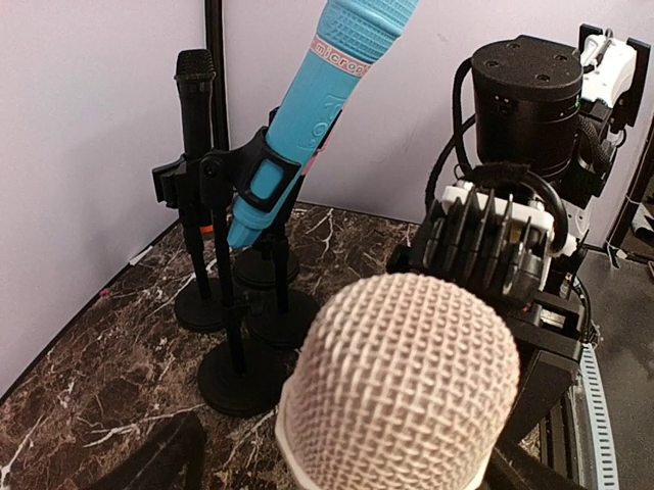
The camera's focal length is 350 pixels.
To reach the microphone near 399,395, how far do I go left or right, up or down, forward or back in cm?
Right 1.0 centimeters; up 4.4 centimeters; back 2.5 centimeters.
